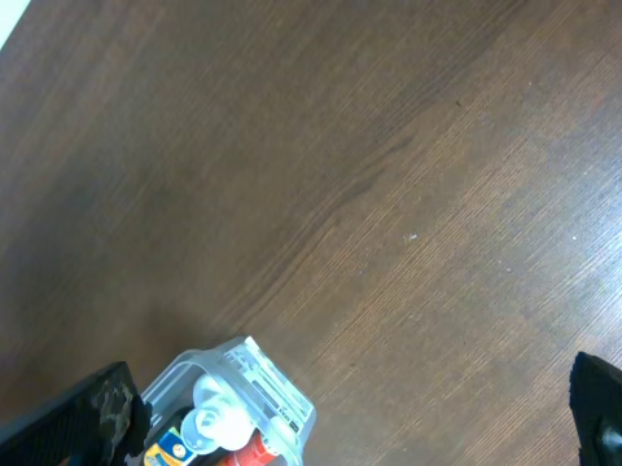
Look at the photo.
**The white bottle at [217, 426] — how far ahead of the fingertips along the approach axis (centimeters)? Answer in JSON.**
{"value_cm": 17.8}

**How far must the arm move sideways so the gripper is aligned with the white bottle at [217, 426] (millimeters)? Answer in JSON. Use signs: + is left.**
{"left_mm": 101}

